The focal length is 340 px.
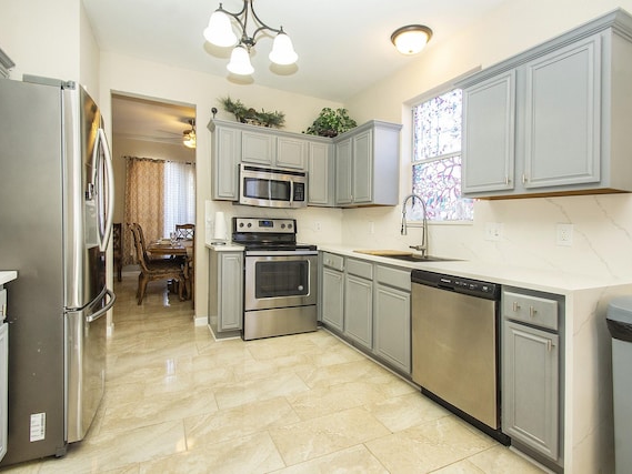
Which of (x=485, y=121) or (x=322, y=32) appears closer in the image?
(x=485, y=121)

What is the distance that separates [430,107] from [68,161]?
116 inches

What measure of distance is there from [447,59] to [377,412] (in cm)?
289

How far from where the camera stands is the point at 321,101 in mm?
4552

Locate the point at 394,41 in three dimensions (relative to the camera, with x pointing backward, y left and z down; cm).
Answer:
(-294, -68, -168)

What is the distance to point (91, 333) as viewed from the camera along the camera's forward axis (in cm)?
190

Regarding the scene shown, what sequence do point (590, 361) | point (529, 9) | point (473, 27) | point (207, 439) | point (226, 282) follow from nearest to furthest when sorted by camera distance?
point (590, 361) → point (207, 439) → point (529, 9) → point (473, 27) → point (226, 282)

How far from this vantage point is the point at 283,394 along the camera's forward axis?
235 cm

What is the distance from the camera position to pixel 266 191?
3.81m

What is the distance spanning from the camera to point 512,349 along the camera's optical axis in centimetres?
169

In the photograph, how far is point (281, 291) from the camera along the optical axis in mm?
3543

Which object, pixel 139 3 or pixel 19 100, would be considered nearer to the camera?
pixel 19 100

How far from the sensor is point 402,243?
347 cm

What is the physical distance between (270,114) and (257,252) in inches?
64.8

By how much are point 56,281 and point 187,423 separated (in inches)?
41.3

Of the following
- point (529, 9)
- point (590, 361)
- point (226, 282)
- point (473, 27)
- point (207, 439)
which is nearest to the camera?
point (590, 361)

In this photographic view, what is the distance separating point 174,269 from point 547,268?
4.53 m

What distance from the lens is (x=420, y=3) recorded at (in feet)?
8.45

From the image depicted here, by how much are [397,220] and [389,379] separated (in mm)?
1625

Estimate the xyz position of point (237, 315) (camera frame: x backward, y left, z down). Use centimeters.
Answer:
(-346, 78, 78)

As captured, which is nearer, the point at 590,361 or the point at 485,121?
the point at 590,361

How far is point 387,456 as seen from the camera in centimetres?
171

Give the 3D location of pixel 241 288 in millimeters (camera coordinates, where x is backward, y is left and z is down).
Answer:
(-3441, 729, 504)
